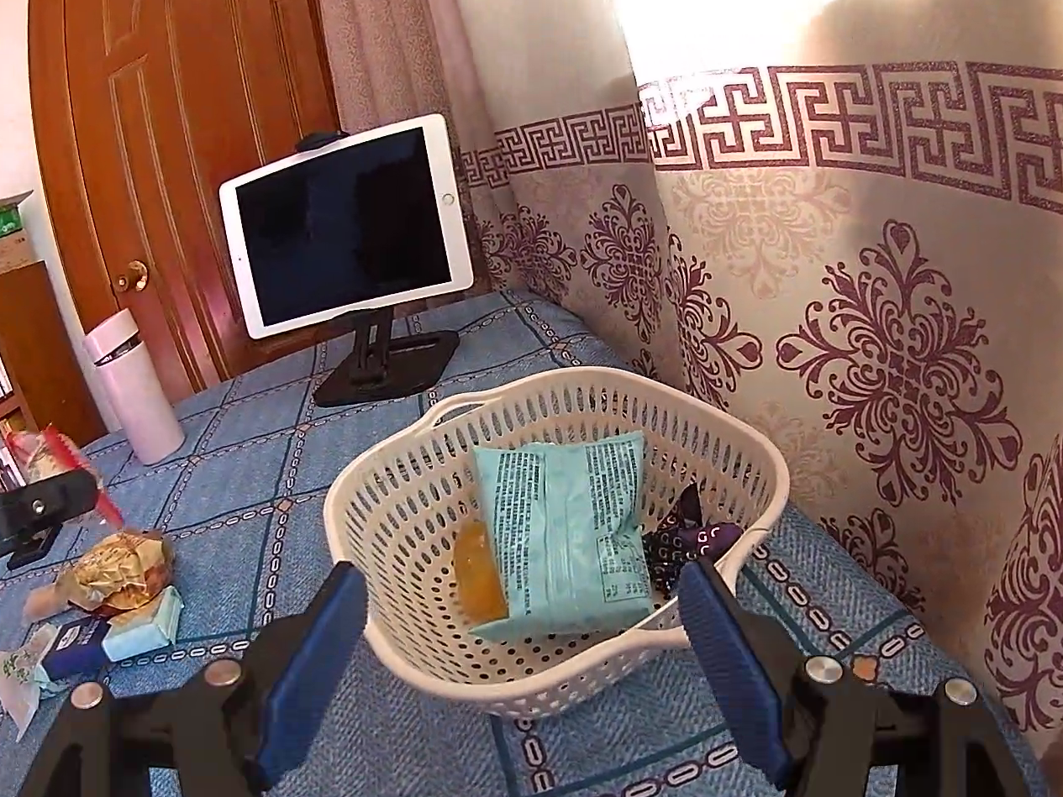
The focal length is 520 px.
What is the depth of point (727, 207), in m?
0.216
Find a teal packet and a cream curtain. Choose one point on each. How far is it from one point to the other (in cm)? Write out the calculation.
Teal packet: pixel (567, 539), depth ~ 19.5 cm
Cream curtain: pixel (903, 348), depth ~ 19.0 cm
Difference across the image ~ 17.8 cm
Depth difference = 19.5 - 19.0 = 0.5 cm
Total distance = sqrt(difference across the image**2 + depth difference**2) = sqrt(17.8**2 + 0.5**2) = 17.8 cm
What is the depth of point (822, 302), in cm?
22.1
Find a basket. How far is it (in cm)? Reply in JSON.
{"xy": [399, 516], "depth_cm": 25.6}
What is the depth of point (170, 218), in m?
0.853
